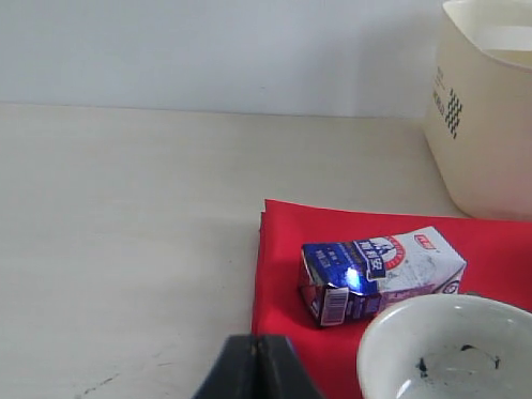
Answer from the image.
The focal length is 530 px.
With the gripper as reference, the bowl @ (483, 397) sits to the right.
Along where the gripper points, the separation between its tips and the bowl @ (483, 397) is 6.1 inches.
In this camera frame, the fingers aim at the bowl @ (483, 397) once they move down.
